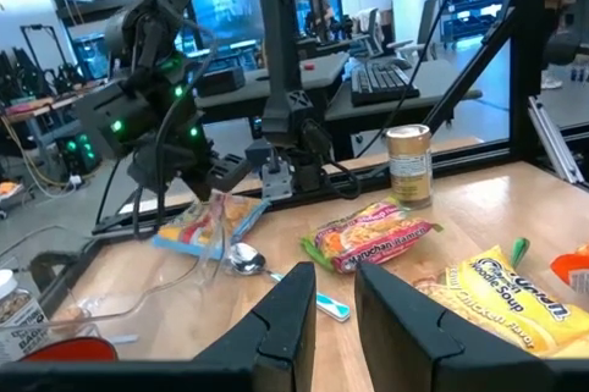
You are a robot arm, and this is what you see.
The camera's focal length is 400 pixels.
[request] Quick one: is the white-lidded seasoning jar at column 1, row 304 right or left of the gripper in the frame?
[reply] left
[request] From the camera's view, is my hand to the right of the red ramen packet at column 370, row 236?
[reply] no
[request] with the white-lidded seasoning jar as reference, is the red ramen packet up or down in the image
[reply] up
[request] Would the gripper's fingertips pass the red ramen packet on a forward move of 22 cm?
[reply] no
